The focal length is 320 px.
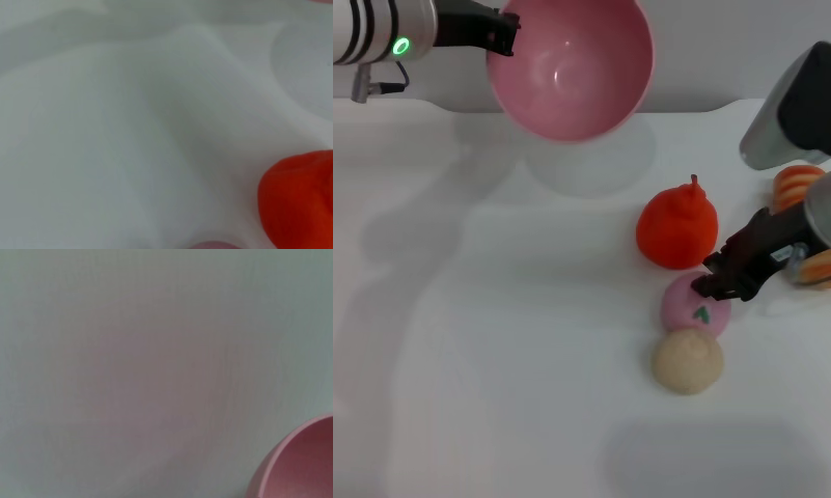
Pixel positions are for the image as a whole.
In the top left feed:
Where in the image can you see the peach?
(213,247)

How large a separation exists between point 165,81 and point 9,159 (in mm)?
150

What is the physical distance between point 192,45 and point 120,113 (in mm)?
104

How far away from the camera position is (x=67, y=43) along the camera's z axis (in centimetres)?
33.6

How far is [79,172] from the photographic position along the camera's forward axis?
259 mm

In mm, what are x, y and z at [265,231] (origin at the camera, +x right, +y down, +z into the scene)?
(68, 74, 224)

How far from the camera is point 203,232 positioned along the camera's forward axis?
0.23 metres

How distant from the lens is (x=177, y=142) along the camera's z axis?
269 mm

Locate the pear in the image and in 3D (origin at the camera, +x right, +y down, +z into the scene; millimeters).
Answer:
(299,203), at (79, 47, 194)

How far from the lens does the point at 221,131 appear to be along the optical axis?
0.892 feet

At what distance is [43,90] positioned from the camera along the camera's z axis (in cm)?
30.5

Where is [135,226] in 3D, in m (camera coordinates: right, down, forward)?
(-0.022, 0.074, 0.235)

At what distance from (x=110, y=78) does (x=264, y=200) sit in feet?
0.58

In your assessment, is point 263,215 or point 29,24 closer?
point 263,215

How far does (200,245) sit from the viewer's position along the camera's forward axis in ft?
0.74

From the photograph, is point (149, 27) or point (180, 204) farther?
point (149, 27)

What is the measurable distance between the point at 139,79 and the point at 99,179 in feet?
0.34

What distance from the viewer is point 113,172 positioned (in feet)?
0.85
